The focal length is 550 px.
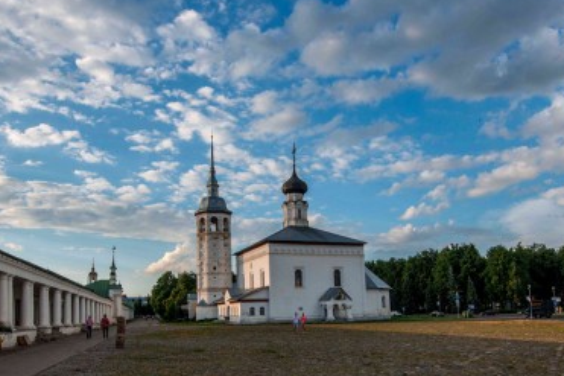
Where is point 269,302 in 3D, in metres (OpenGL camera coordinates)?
(-1.74, -16.32, -75.35)

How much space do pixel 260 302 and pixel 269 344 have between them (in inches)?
1920

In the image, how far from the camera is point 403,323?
202 feet

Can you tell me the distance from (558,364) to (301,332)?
96.7 feet

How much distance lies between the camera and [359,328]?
1999 inches

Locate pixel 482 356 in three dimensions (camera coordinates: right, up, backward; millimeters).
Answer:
(6728, -5748, -17899)

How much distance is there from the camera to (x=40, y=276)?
116 feet

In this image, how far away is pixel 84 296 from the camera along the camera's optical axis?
59907mm

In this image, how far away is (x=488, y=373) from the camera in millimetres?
13186

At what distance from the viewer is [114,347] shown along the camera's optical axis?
1089 inches

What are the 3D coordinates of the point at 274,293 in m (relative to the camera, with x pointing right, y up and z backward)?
(-1.10, -15.07, -75.59)

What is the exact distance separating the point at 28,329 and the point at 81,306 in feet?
101

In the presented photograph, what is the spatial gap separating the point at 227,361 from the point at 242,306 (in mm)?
57843

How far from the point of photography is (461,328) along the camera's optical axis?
44402 millimetres

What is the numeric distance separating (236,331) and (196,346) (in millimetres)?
22176

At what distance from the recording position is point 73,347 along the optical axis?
2794 cm

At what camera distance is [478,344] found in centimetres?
2403
